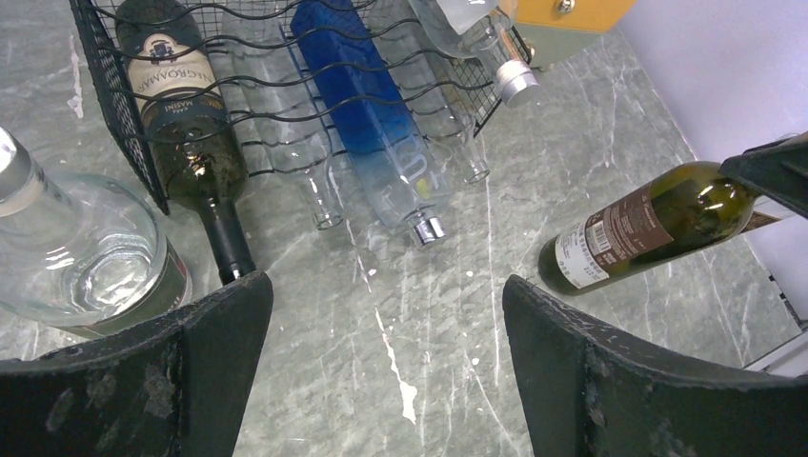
<question>For an observer opposite the camera and looking at it, does the wine bottle at pixel (x=688, y=209) appear to the right of the blue bottle at pixel (x=405, y=183)?
A. yes
B. no</question>
<answer>B. no</answer>
<question>If the camera had to dodge the wine rack at pixel (x=130, y=135), which way should it dodge, left or right?
A. right
B. left</question>
<answer>A. right</answer>
<question>With x counting up from the image's left edge, would assigning the blue bottle at pixel (x=405, y=183)'s x to the wine bottle at pixel (x=688, y=209) by mistake give an x that is too small or too large?
A. too small
B. too large</question>
<answer>A. too small</answer>
